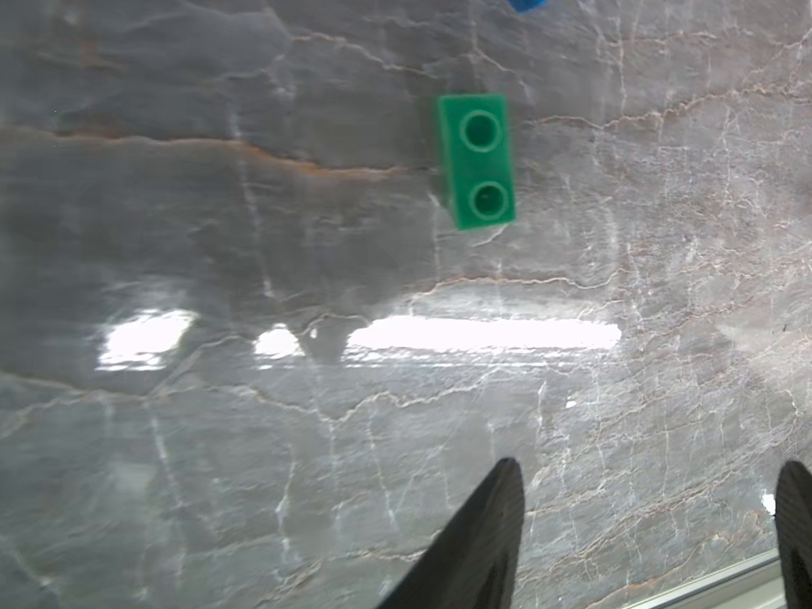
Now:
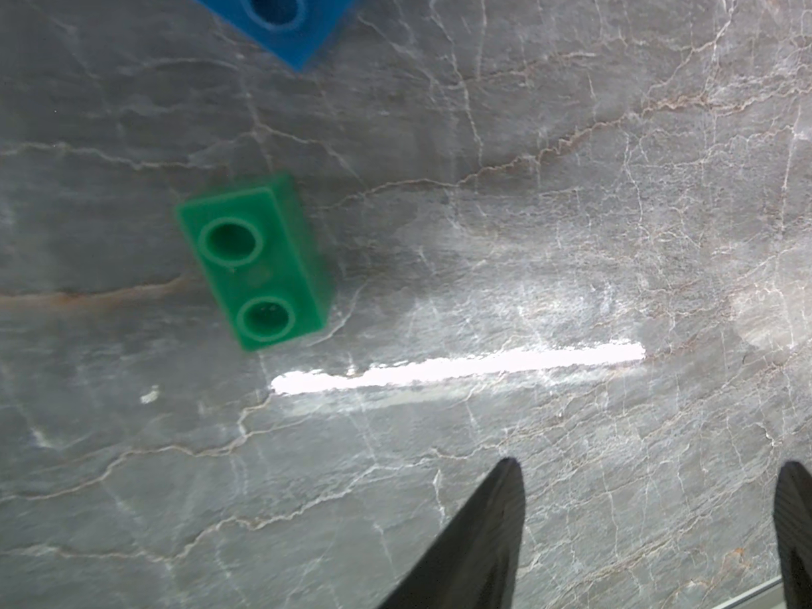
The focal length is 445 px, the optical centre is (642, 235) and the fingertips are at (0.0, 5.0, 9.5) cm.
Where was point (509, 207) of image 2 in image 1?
[636, 154]
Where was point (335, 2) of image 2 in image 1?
out of view
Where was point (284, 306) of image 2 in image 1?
[502, 193]
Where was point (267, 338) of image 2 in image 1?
[486, 217]
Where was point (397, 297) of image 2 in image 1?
[542, 216]
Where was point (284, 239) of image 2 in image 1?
[506, 140]
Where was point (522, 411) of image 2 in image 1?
[615, 340]
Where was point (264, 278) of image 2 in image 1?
[493, 167]
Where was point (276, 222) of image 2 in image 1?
[503, 124]
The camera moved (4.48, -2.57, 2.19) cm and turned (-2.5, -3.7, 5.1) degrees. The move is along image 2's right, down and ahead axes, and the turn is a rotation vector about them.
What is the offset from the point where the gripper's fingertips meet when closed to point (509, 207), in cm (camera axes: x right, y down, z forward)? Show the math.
In image 1: (636, 154)
Lens distortion: small
Without the rotation = (636, 154) rotated by (2.5, 3.7, -5.1) degrees = (657, 133)
Shift in x = 657 - 509 = 148 px
Pixels from centre = 657 - 642 = 15 px
Depth = (focal length · move right - pixels from centre · move ahead) / shift = (445 · 4.48 - 15 · 2.19) / 148 = (1993.6 - 32.85) / 148 = 1960.75 / 148 = 13.2 cm
Right of the camera = (x - centre x) · depth / focal length = (509 - 642) · 13.2 / 445 = -3.9 cm
Down from the camera = (y - centre y) · depth / focal length = (207 - 235) · 13.2 / 445 = -0.8 cm
Offset = (right, down, depth) - fingertips = (-3.9, -0.8, 13.2) - (0.0, 5.0, 9.5) = (-3.9, -5.8, 3.7) cm
Between the fingers? no
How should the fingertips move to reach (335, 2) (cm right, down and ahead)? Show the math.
In image 1: out of view, so can't triangulate
Estimated depth ≈ 8.8 cm
Right of the camera ≈ -6.1 cm
Down from the camera ≈ -4.3 cm
Offset = (right, down, depth) - fingertips = (-6.1, -4.3, 8.8) - (0.0, 5.0, 9.5) = (-6.1, -9.3, -0.7) cm
Between the fingers? no
